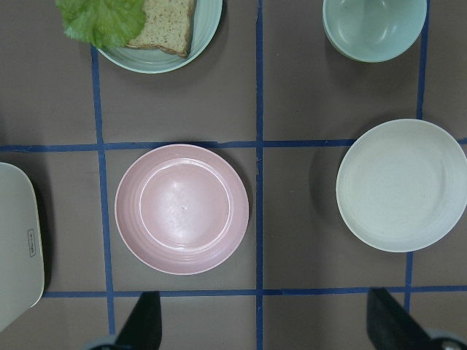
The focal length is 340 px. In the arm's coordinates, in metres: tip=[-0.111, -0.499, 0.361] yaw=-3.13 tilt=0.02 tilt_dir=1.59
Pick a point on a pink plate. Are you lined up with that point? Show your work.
Pink plate: pixel (182, 200)
Going straight down, the gripper lands at: (243, 183)
Offset right in the image: about -0.096 m
Offset up in the image: about -0.026 m
Image right, in the arm's axes = (cos(yaw), sin(yaw)) = (cos(-3.13), sin(-3.13)) = (-1.000, -0.012)
Image up, in the arm's axes = (-sin(yaw), cos(yaw)) = (0.012, -1.000)
Move = offset right * image right + offset up * image up = -0.096 * (-1.000, -0.012) + (-0.026) * (0.012, -1.000) = (0.096, 0.027) m
Goal = tip + move = (-0.111, -0.499) + (0.096, 0.027) = (-0.015, -0.472) m
Length of the move = sqrt(0.096^2 + 0.027^2) = 0.100 m
Lined up (within 0.02 m)? 0.100 >= 0.02, so no
